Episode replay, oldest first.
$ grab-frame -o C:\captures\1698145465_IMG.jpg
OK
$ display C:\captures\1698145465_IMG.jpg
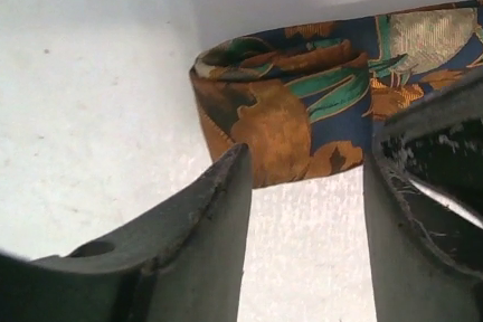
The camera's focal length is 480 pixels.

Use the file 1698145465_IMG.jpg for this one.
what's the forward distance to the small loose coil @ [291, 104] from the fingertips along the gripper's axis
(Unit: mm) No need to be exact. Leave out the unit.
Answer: 25
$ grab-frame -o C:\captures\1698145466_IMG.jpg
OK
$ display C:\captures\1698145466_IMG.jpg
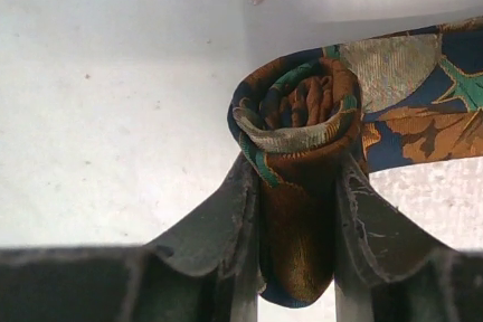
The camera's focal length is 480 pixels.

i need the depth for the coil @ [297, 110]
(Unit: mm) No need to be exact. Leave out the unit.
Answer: 140
